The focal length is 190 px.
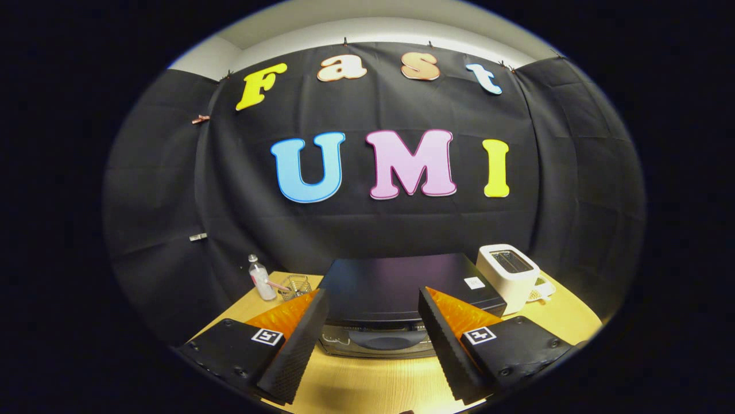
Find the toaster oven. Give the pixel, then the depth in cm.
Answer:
(396, 293), 29.9 cm

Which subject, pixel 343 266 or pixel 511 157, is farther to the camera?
pixel 511 157

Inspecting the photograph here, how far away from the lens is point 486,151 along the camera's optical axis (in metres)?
0.705

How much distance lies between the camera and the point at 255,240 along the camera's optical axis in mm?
767

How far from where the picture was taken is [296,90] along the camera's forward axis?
2.132 ft

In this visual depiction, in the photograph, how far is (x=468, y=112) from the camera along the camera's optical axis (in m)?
0.672

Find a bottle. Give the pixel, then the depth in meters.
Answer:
(261, 279), 0.494 meters

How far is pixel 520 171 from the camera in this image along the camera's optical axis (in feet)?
2.350

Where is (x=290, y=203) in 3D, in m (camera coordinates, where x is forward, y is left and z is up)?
(0.758, 0.355, 0.058)

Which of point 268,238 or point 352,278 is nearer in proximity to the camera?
point 352,278

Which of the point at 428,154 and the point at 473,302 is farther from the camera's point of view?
the point at 428,154

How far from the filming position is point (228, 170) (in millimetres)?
704

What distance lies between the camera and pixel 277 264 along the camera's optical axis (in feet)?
2.617

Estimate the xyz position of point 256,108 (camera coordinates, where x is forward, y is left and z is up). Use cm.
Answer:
(66.3, 59.1, 61.6)

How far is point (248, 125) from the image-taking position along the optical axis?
67.9cm

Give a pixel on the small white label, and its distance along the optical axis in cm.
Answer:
[474, 282], 29.1 cm

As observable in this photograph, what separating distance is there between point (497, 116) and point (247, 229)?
1398 millimetres

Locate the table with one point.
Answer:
(373, 385)

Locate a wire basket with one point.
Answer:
(296, 286)

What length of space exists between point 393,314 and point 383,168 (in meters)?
0.616

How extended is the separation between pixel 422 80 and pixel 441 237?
85.7cm

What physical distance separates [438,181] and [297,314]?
747 millimetres
